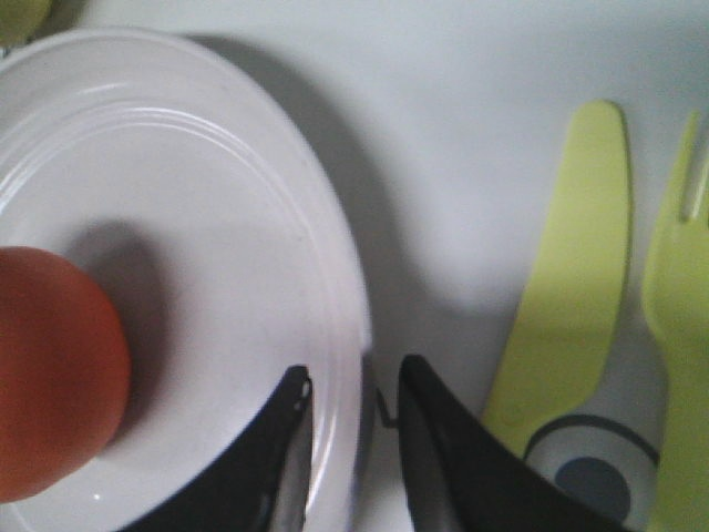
How far does the spot at pixel column 283, row 180 sit from the spot at pixel column 302, row 460 in cm?
Answer: 8.8 cm
which is deeper the spot at pixel column 583, row 36 or the spot at pixel column 335, row 50
Answer: the spot at pixel column 335, row 50
What is the distance between the spot at pixel column 335, row 50 and the spot at pixel column 435, row 60, measured point to point in cm?
Answer: 3.1 cm
